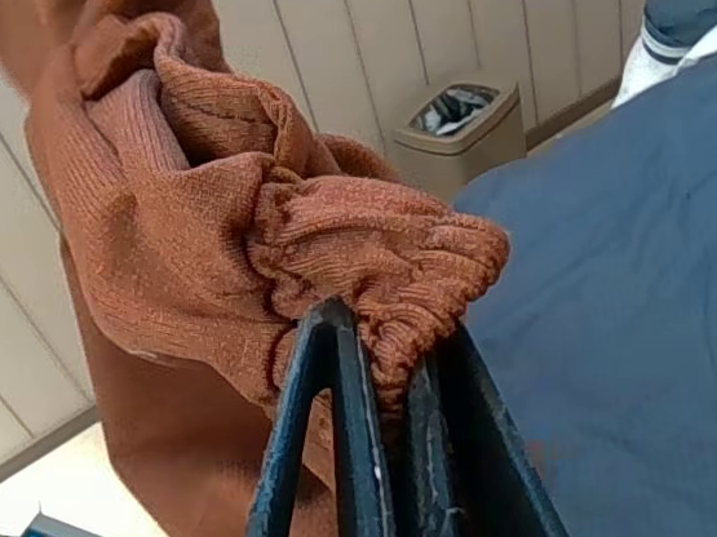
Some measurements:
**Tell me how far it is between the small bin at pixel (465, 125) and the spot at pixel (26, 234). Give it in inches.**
28.4 in

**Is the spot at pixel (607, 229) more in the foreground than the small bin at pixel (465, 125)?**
yep

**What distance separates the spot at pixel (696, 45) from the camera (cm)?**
95.2 cm

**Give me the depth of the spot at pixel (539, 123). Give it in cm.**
150.5 cm

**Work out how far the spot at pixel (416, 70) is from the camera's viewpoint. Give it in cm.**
132.7 cm

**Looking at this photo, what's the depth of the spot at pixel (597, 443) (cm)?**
61.1 cm

